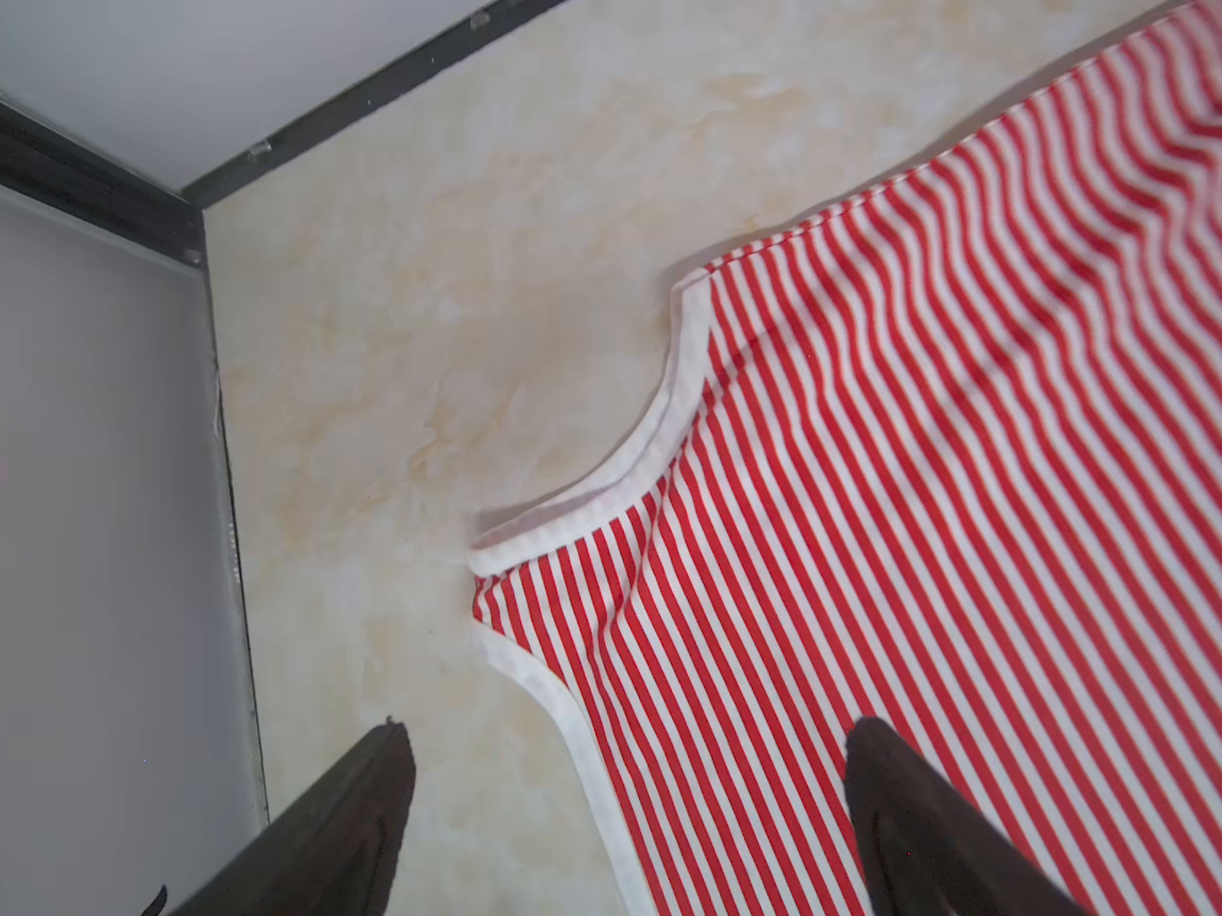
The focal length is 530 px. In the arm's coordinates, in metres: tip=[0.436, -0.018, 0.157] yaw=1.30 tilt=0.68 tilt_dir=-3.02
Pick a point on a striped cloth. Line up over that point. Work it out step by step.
Striped cloth: at (997, 512)
Where the gripper would land: (716, 638)
Error right in the picture ≈ 0.108 m
Error up in the picture ≈ 0.049 m
Picture right, in the arm's axes = (cos(yaw), sin(yaw)) = (cos(1.30), sin(1.30)) = (0.267, 0.964)
Picture up, in the arm's axes = (-sin(yaw), cos(yaw)) = (-0.964, 0.267)
Move = error right × picture right + error up × picture up = 0.108 × (0.267, 0.964) + 0.049 × (-0.964, 0.267) = (-0.018, 0.117) m
New position = tip + move = (0.436, -0.018) + (-0.018, 0.117) = (0.418, 0.099) m
Length of the move = √((-0.018)² + 0.117²) = 0.118 m
Lined up already (within 0.02 m)? 0.118 ≥ 0.02, so no
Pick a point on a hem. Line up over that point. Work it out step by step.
Hem: at (506, 658)
Where the gripper would land: (716, 638)
Error right in the picture ≈ -0.100 m
Error up in the picture ≈ -0.012 m
Picture right, in the arm's axes = (cos(yaw), sin(yaw)) = (cos(1.30), sin(1.30)) = (0.267, 0.964)
Picture up, in the arm's axes = (-sin(yaw), cos(yaw)) = (-0.964, 0.267)
Move = error right × picture right + error up × picture up = -0.100 × (0.267, 0.964) + (-0.012) × (-0.964, 0.267) = (-0.015, -0.100) m
New position = tip + move = (0.436, -0.018) + (-0.015, -0.100) = (0.421, -0.118) m
Length of the move = √((-0.015)² + (-0.100)²) = 0.101 m
Lined up already (within 0.02 m)? 0.101 ≥ 0.02, so no
